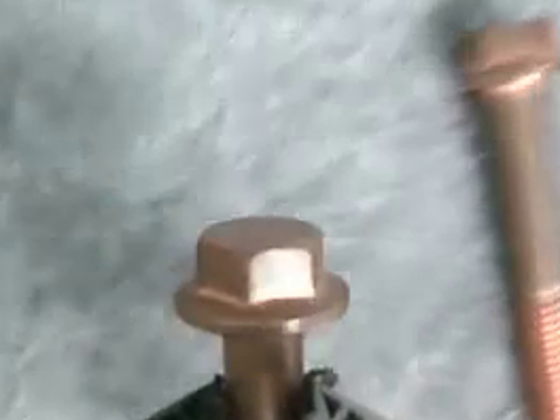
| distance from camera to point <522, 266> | 18 centimeters |
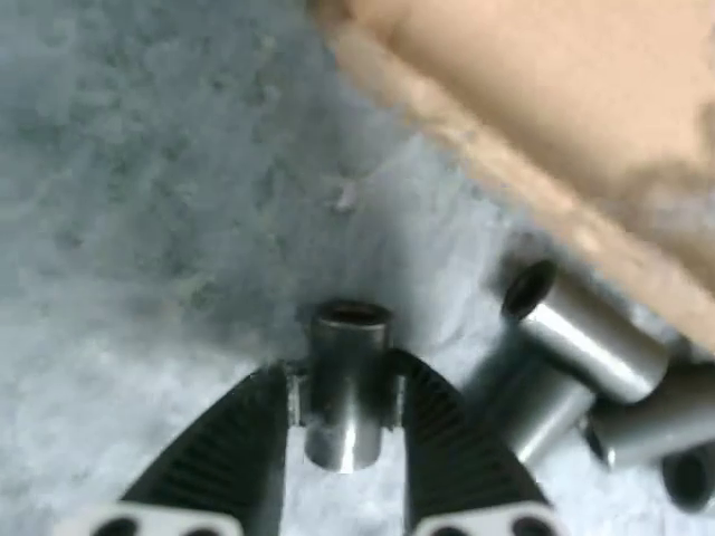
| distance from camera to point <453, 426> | 10 centimeters |
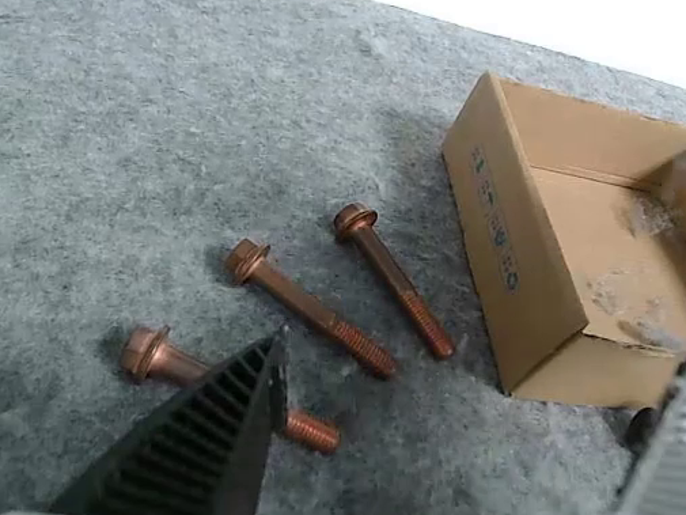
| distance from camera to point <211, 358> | 22 centimeters |
